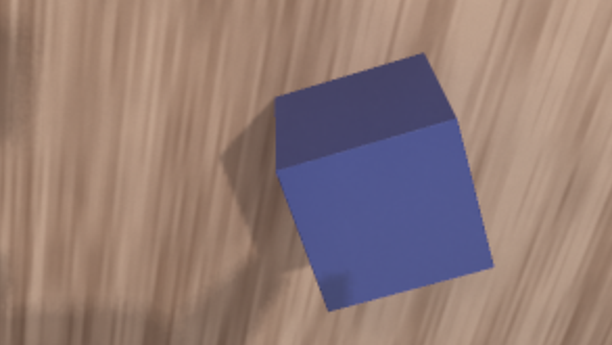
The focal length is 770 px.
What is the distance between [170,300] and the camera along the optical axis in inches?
12.99

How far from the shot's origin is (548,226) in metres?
0.319

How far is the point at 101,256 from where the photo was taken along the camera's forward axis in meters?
0.318

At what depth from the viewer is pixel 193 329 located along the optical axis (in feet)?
1.108

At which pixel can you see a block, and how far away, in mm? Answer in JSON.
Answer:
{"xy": [379, 182], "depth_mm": 240}

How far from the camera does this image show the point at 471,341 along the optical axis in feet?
1.138

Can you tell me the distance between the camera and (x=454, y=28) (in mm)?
276
